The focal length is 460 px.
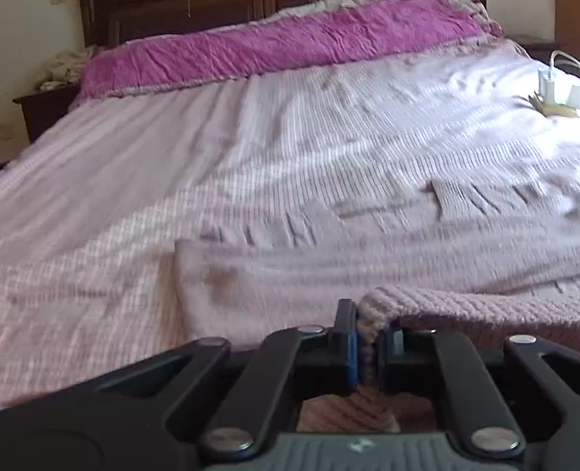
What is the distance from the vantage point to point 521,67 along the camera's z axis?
4.307ft

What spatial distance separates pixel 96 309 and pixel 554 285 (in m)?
0.420

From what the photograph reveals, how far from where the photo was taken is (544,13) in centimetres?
214.3

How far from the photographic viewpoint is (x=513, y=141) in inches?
26.41

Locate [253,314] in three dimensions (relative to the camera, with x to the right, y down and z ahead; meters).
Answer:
(-0.030, 0.064, 0.363)

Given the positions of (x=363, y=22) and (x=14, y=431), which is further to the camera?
(x=363, y=22)

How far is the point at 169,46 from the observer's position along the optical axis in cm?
155.1

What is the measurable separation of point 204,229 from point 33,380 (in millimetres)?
274

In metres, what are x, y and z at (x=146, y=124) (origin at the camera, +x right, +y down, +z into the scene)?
(-0.381, -0.280, 1.125)

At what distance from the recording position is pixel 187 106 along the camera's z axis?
1.256m

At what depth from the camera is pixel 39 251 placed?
519mm

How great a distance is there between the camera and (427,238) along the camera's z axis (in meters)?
0.438

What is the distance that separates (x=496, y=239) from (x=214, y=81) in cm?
134.3

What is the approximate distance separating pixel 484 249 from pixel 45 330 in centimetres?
42.5

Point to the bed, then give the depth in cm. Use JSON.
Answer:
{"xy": [109, 200], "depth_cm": 66.9}

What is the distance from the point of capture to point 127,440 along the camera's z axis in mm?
63

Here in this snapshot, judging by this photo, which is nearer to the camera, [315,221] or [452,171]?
[315,221]

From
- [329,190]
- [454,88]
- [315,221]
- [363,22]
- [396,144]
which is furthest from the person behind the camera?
[363,22]
